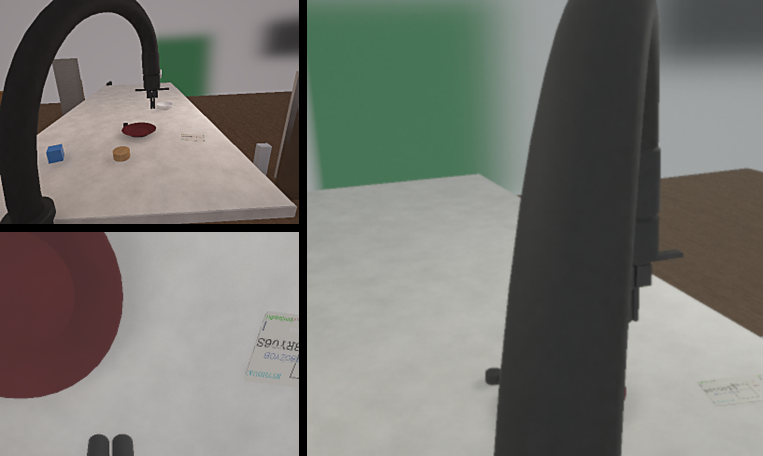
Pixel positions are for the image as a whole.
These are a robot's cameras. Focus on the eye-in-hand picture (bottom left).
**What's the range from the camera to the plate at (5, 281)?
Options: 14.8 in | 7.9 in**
7.9 in

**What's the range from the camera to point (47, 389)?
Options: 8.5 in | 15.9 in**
8.5 in

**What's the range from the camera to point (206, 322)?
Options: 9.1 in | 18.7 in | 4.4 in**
9.1 in

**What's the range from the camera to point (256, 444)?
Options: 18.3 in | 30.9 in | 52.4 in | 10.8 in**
10.8 in

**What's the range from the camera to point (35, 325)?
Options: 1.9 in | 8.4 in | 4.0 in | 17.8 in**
8.4 in

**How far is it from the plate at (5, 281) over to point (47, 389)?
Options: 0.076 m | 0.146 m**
0.076 m

